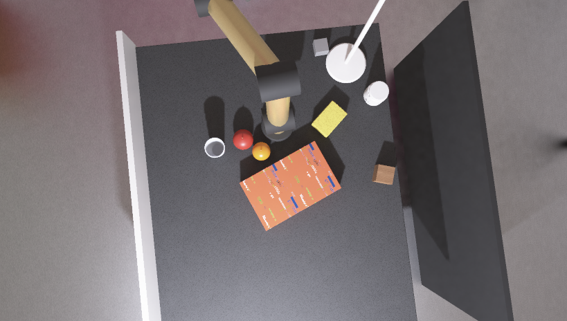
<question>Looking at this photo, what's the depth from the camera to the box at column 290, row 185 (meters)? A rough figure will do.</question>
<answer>1.5 metres.</answer>
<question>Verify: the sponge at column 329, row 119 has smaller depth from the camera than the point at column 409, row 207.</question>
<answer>yes</answer>
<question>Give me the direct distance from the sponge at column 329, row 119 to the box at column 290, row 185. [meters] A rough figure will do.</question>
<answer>I'd say 0.3 metres.</answer>
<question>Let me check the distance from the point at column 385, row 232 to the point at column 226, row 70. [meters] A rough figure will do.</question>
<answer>About 0.8 metres, straight-line.</answer>
